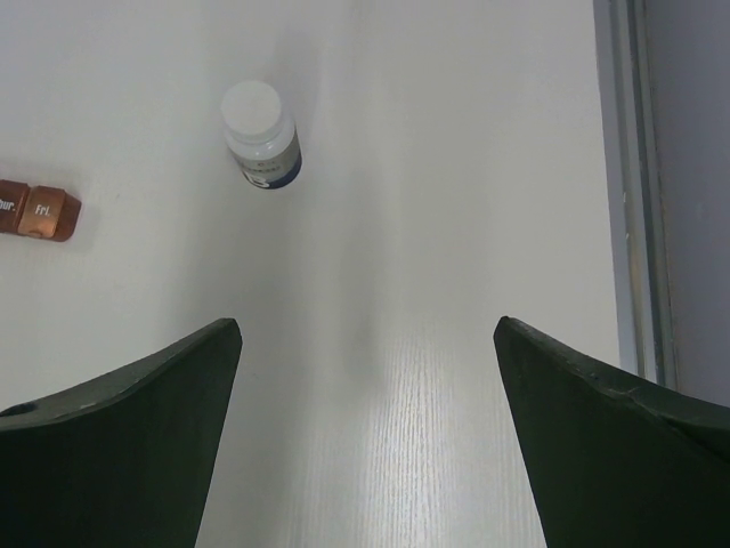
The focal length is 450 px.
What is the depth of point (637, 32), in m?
0.43
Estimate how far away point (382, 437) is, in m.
0.34
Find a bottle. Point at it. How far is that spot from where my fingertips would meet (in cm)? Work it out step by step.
Where the fingertips would meet: at (366, 327), depth ≈ 14.9 cm
Bottle: at (262, 139), depth ≈ 28.7 cm
Ahead = object depth - fingertip depth = 28.7 - 14.9 = 13.8 cm
Right of the fingertips ≈ -6.8 cm
Down from the fingertips ≈ -10.5 cm
Total distance = √(ahead² + right² + down²) = √(13.8² + (-6.8)² + (-10.5)²) = 18.6 cm
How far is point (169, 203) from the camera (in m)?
0.36
